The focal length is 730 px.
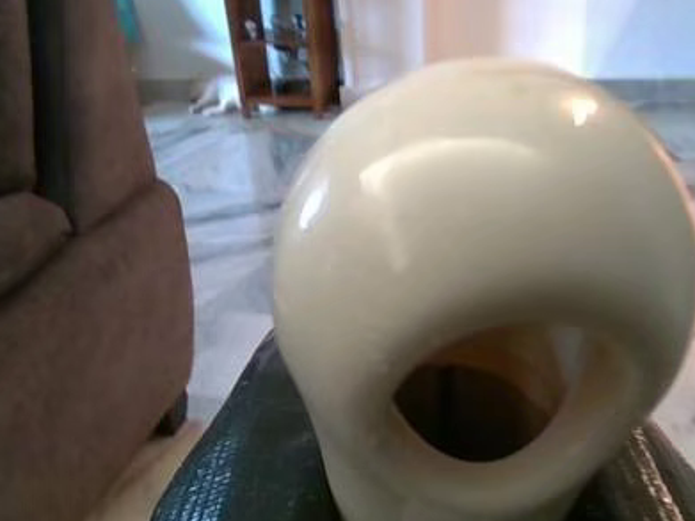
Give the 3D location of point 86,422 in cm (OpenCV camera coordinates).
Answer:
(-32.7, 20.3, 90.8)

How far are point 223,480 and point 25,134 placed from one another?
34.22 inches

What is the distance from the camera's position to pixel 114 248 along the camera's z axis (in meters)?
0.930

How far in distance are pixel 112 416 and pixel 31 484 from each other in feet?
0.534

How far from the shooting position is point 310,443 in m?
0.065

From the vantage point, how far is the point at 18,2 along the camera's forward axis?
32.30 inches

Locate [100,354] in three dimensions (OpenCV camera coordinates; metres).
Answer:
(-0.310, 0.119, 0.917)

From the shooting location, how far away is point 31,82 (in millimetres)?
846

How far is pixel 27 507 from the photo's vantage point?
0.819 meters

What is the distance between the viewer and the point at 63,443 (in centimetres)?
86.4

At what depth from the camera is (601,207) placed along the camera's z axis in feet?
0.203

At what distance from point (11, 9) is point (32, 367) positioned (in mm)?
391

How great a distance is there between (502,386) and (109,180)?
93.4 cm

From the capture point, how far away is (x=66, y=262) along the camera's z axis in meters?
0.856

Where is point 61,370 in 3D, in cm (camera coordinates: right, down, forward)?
(-33.2, 12.8, 84.7)

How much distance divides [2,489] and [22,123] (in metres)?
0.406

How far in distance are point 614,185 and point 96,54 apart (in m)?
0.931

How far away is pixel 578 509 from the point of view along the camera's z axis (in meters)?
0.064
